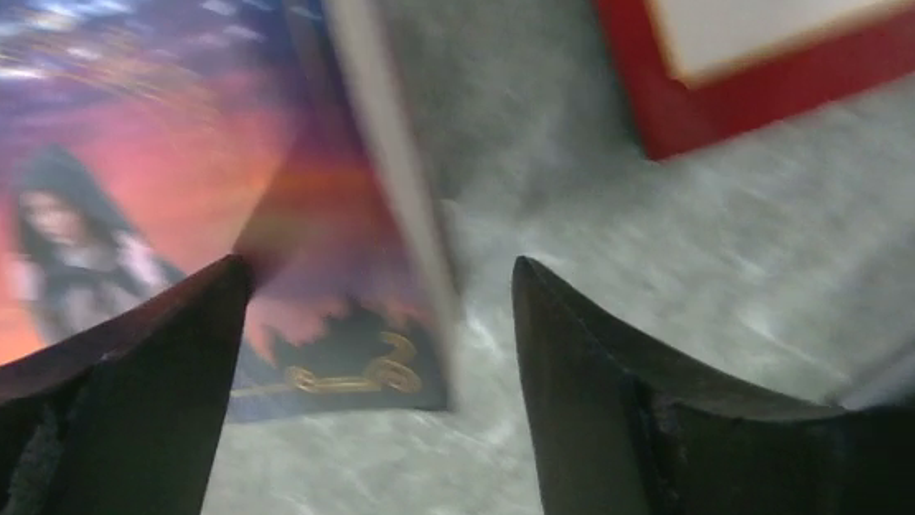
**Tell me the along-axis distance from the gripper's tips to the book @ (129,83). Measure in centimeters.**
Looking down the gripper's axis, the fingertips are behind the book @ (129,83) by 2.4 cm.

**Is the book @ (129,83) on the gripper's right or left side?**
To grasp the book @ (129,83), the jaws have to slide left.

